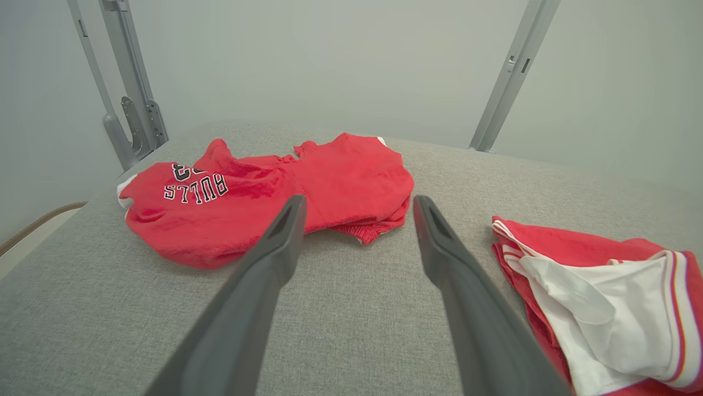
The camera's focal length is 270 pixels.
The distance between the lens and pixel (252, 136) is 44.3 cm.
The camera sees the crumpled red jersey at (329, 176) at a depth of 30.9 cm.
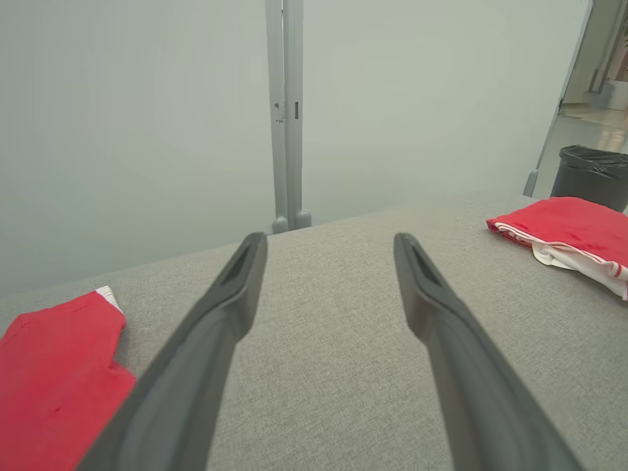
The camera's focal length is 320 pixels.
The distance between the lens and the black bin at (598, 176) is 97.9 cm.
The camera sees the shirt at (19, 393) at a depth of 21.1 cm.
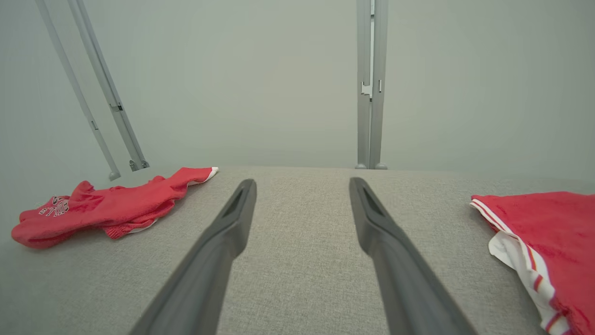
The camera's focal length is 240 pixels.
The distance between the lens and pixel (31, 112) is 70.1 cm.
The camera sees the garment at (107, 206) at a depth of 38.9 cm.
